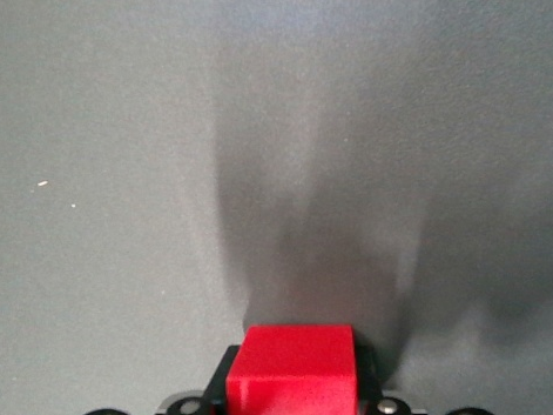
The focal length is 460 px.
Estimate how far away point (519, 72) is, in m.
0.120
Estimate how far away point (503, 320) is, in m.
0.140
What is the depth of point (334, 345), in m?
0.138
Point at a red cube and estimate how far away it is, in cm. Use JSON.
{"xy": [291, 375], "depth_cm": 12.1}
